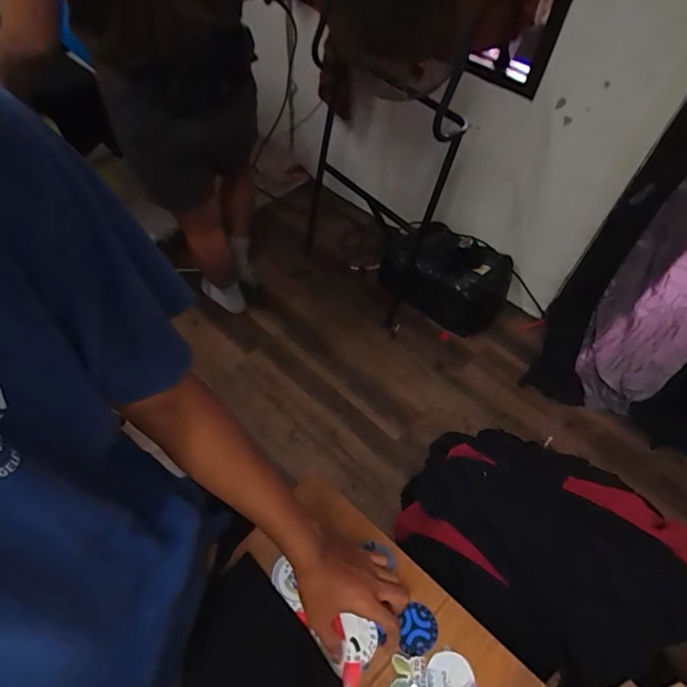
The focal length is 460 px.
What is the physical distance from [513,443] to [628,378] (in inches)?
42.53

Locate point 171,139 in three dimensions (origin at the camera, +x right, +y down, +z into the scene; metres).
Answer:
(-0.464, -0.548, 1.231)

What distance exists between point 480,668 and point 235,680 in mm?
310

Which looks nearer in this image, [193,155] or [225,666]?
[225,666]

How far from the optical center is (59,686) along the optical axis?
1.045 ft

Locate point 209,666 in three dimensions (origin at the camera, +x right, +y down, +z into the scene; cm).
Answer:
(-17.5, 42.4, 59.9)

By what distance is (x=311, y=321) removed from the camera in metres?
1.86

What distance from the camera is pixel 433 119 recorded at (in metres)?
1.37

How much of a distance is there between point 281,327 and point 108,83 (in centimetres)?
97.4

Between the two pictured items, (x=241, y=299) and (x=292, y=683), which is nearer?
(x=292, y=683)

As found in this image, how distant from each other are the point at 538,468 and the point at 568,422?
933 mm

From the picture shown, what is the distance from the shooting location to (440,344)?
182.9 cm

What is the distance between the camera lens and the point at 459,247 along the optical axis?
179.0 cm

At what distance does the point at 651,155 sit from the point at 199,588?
1.60 metres

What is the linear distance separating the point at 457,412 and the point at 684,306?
82.7cm

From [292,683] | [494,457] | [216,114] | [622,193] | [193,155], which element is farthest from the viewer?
[622,193]

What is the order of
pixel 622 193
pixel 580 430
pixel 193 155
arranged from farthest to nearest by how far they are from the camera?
pixel 580 430, pixel 622 193, pixel 193 155

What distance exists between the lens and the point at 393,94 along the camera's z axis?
1.48 metres

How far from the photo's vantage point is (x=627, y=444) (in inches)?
64.18

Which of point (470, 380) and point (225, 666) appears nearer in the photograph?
point (225, 666)

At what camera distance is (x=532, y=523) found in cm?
82.8

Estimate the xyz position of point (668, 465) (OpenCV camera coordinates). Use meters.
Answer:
(1.159, 0.435, 1.630)

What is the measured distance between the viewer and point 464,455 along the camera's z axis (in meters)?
0.90
